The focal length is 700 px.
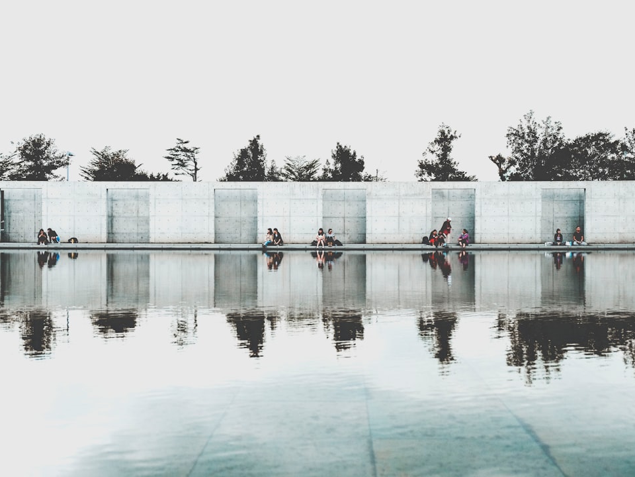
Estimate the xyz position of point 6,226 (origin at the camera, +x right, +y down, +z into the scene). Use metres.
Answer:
(-18.19, -0.68, 40.64)

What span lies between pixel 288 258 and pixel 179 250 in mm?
9007

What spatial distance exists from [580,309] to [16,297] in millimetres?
9784

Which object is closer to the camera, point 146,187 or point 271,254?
point 271,254

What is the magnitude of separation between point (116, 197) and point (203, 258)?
53.1 feet

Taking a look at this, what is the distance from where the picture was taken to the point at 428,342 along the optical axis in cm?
804

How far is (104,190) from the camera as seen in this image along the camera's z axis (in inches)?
1584

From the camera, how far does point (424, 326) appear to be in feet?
30.5

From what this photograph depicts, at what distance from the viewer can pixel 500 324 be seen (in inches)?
373

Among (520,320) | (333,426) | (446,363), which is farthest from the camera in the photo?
(520,320)

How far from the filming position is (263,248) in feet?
111

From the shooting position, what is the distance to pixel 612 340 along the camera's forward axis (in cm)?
823

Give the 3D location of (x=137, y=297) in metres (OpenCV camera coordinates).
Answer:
(-3.28, 1.08, 12.72)

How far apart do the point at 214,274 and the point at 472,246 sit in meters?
20.5

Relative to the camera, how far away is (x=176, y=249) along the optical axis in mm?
35116

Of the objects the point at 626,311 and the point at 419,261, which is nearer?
the point at 626,311

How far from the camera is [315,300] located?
488 inches

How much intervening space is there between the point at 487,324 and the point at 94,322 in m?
5.37

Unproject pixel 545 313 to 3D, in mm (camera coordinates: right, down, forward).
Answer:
(3449, 1137, 10647)

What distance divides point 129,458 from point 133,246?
107ft

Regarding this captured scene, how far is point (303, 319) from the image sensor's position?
9.94m

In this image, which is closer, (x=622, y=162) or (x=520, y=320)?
(x=520, y=320)

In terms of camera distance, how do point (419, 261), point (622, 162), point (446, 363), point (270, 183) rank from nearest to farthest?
point (446, 363), point (419, 261), point (270, 183), point (622, 162)
